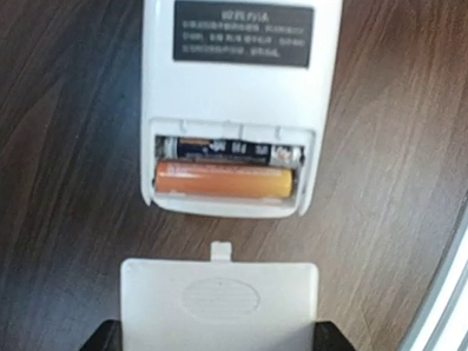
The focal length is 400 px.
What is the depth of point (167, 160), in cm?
11.5
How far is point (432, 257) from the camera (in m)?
0.219
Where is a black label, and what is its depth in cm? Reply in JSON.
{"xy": [215, 31], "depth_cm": 10.0}
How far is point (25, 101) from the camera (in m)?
0.231
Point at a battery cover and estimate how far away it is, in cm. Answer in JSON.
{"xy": [217, 324], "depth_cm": 8.8}
